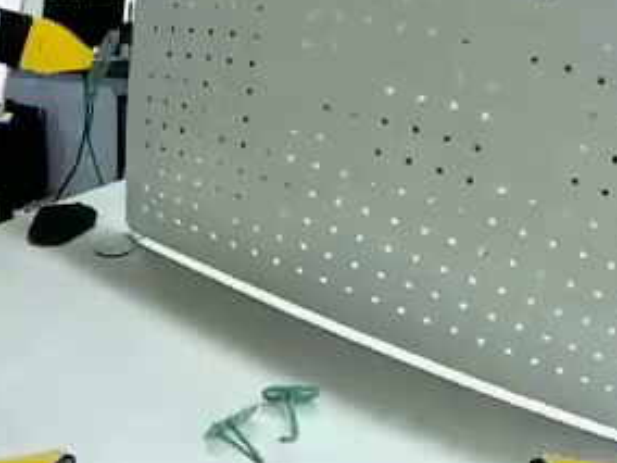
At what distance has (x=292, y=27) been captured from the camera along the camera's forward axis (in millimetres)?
361

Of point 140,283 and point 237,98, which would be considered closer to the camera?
point 237,98

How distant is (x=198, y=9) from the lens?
1.303 feet

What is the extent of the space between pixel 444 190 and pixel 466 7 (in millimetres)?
141

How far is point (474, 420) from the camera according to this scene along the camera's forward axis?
1.128 ft

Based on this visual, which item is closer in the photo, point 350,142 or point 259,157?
point 350,142

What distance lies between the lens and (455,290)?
1.201 feet

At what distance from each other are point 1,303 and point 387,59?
1.380 feet

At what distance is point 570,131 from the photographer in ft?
0.937

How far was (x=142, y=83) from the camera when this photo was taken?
18.09 inches

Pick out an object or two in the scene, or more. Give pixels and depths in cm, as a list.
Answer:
- table (7, 366): 30.9 cm

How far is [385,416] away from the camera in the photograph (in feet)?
1.116

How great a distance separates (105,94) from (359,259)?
6.929 feet

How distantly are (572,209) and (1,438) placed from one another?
44.6cm

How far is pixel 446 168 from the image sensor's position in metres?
0.340

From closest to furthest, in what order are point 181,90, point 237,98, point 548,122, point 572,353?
1. point 548,122
2. point 572,353
3. point 237,98
4. point 181,90

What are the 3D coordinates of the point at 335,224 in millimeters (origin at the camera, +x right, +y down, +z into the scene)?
(24, -6, 401)

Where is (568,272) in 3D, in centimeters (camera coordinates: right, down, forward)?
(20.2, 3.0, 31.5)
